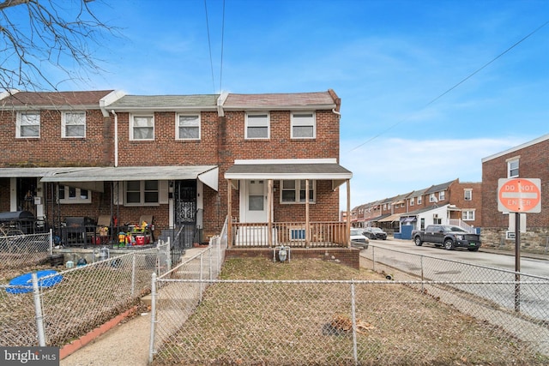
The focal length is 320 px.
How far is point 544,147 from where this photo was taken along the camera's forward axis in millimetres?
20875

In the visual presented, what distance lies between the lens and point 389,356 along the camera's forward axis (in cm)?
406

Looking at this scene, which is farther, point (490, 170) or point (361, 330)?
point (490, 170)

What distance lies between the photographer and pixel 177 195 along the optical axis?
43.1 feet

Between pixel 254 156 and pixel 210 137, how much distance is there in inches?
79.3

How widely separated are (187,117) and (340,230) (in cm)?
783

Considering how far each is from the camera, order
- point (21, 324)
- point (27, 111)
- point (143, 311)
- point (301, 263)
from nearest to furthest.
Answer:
point (21, 324) → point (143, 311) → point (301, 263) → point (27, 111)

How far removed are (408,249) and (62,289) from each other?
21945 millimetres

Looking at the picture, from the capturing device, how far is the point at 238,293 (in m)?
7.14

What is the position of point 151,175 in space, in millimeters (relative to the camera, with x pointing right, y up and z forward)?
(-4188, 263, 10797)

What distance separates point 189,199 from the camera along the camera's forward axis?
13195 mm

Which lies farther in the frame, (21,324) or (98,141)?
(98,141)

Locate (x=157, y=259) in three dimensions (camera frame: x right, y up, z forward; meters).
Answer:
(-2.94, -1.91, 7.96)

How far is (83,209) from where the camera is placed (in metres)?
13.1

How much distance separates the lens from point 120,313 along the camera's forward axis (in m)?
5.73

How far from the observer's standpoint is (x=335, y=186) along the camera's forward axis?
13172mm

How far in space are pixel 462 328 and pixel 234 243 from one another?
7553mm

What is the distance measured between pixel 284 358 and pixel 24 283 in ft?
21.9

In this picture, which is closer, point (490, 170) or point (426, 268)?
point (426, 268)

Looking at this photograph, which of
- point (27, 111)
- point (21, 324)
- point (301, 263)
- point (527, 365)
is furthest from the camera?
point (27, 111)

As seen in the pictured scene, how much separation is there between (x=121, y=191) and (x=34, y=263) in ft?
13.4

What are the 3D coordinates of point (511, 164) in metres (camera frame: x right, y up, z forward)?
(17.97, 1.43, 24.05)

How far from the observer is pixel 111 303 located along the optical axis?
5957mm
